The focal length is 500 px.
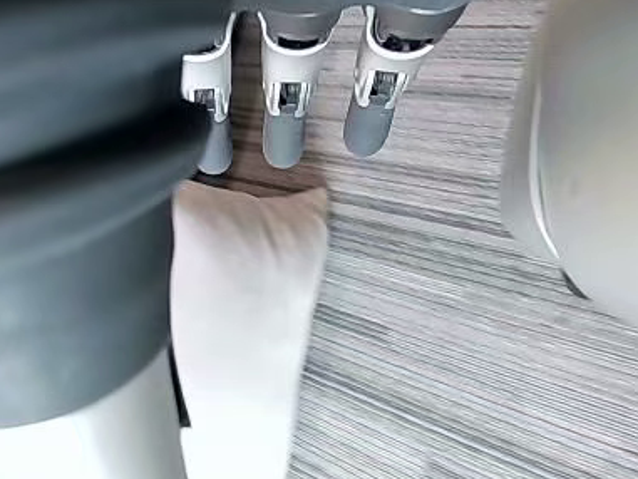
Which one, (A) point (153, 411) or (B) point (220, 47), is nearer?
(A) point (153, 411)

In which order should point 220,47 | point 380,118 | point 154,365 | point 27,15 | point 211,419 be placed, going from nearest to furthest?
point 27,15
point 154,365
point 220,47
point 380,118
point 211,419

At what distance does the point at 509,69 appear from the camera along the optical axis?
21.76 inches

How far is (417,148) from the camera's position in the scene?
607 mm

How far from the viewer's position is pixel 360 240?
649mm

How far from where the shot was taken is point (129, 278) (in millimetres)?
70

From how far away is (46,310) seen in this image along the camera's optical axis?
0.210 ft

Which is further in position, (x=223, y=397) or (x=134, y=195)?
(x=223, y=397)

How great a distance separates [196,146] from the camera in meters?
0.069

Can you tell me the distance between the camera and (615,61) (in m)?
0.139

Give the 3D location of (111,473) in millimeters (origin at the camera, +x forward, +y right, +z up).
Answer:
(80, -33, -37)

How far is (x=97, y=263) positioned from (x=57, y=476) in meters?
0.036

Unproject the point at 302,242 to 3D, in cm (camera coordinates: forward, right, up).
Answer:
(65.9, -2.3, -0.3)

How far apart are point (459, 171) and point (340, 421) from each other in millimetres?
344

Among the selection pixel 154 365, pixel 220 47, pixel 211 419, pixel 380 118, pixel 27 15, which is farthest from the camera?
pixel 211 419

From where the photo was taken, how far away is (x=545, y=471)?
58.0cm

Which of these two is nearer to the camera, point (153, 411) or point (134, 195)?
point (134, 195)

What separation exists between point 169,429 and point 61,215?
0.048 metres

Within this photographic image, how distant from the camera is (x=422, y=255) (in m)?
0.619

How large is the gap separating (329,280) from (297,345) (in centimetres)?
9.3

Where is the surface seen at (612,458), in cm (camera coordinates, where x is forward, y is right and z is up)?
(54.8, 27.8, -20.8)

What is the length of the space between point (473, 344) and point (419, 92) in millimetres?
291

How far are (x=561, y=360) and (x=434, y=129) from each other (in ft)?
0.897
